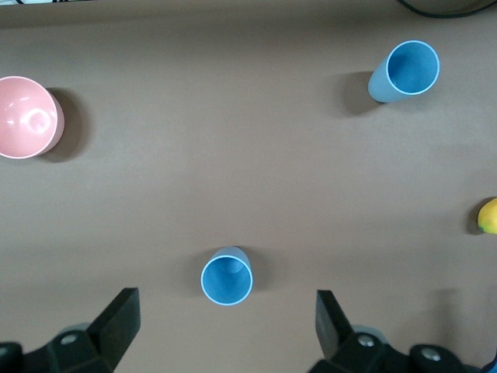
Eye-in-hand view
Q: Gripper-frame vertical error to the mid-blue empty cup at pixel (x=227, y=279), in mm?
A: The TCP, moving up or down in the gripper frame to center on the mid-blue empty cup at pixel (x=227, y=279), needs to go 146 mm down.
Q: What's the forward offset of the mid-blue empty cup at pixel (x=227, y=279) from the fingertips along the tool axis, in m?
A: Looks like 0.358 m.
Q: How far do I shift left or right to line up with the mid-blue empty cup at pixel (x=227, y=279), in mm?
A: 26 mm left to line up with the mid-blue empty cup at pixel (x=227, y=279).
